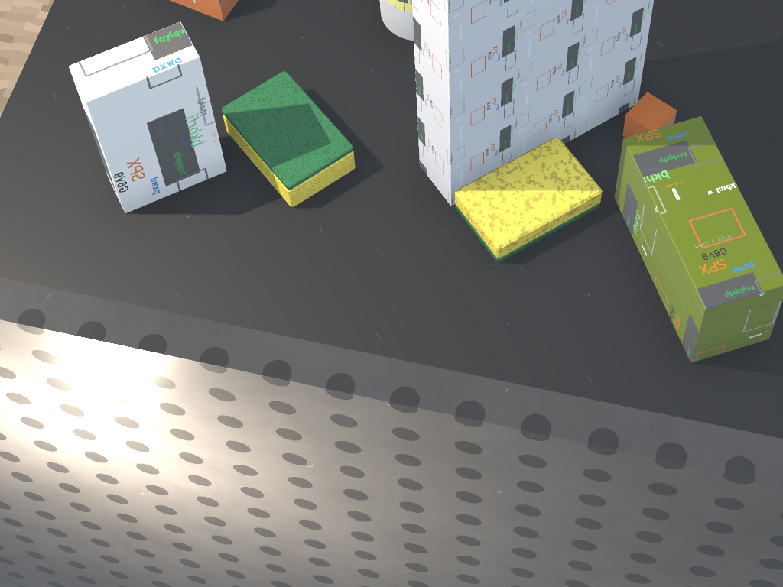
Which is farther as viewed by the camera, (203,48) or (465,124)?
(203,48)

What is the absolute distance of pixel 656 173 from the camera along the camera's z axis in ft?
4.111

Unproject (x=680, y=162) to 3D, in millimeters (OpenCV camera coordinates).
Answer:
(233, -106, 1257)

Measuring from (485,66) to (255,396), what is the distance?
0.599m

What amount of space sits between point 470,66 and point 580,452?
612mm

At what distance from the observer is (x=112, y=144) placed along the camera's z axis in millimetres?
1279

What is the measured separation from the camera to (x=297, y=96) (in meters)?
1.377

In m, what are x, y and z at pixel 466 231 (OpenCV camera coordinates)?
(0.064, -0.053, 1.339)

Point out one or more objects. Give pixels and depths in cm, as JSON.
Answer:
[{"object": "box", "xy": [698, 239], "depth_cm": 122.0}]

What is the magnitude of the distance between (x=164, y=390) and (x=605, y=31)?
693 mm

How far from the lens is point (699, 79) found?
4.625ft

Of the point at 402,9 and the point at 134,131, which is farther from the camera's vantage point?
the point at 402,9

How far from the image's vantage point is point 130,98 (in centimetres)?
124.2

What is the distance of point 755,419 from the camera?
124.1cm

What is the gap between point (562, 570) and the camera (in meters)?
0.759

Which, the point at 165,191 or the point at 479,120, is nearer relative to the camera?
the point at 479,120

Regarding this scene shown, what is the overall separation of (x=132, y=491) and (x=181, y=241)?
0.550 m

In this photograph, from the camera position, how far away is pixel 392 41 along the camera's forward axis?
1.446m
